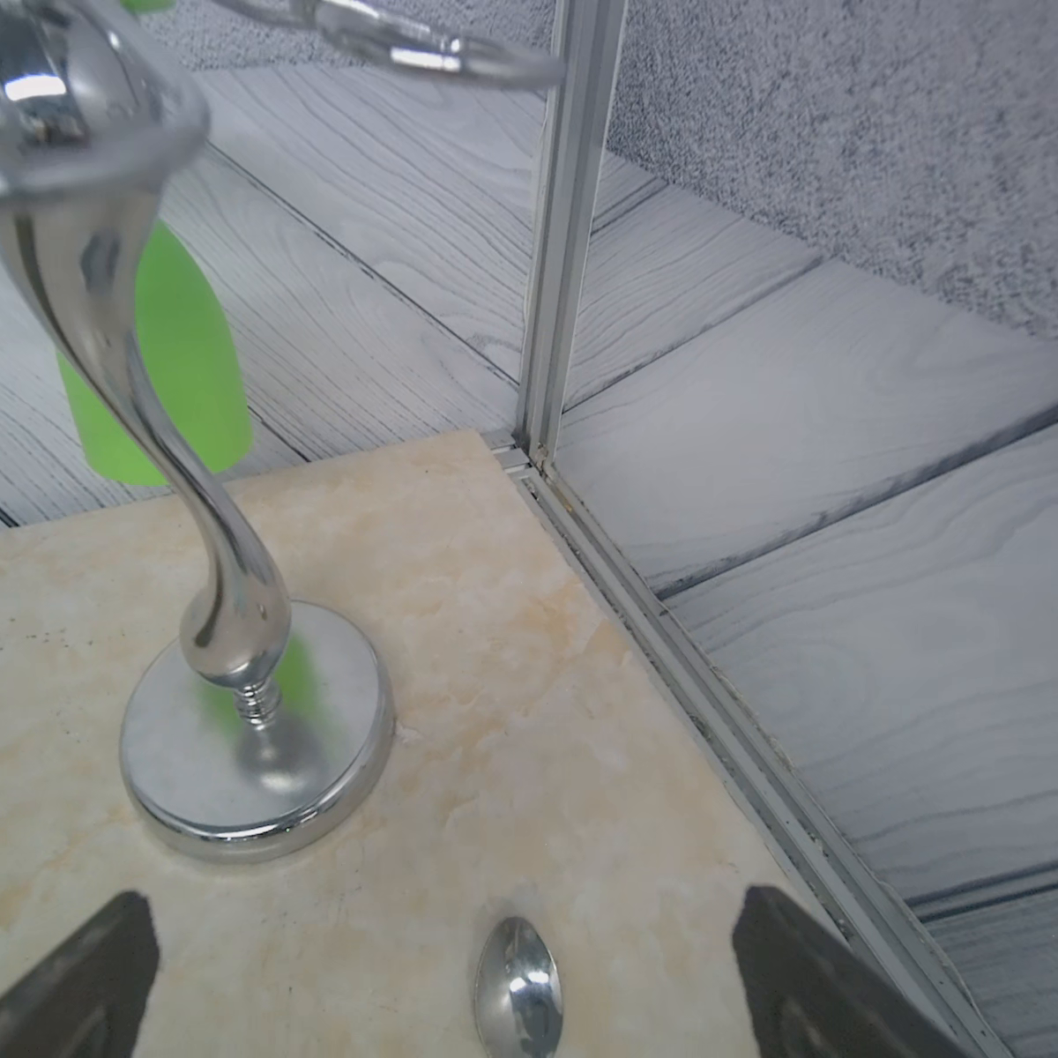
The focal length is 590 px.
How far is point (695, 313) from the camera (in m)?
0.394
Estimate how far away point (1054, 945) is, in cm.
26.1
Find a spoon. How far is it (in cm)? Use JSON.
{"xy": [519, 984], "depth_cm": 24.7}
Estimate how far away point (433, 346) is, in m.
0.499
